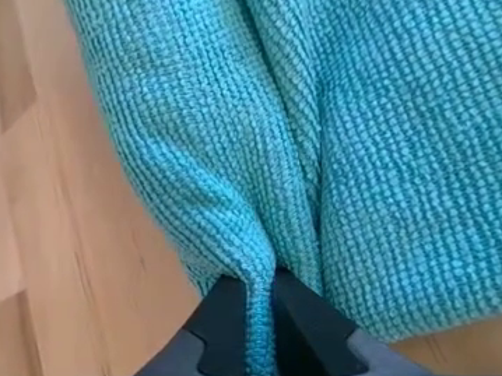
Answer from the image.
**The teal towel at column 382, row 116 is on the left or the right of the end effector?**
right

**Please tell me how far I should go up or down in the gripper frame to center on the teal towel. Give it in cm.**
up: 4.1

**What's the depth of the teal towel in this frame in cm?**
9.7

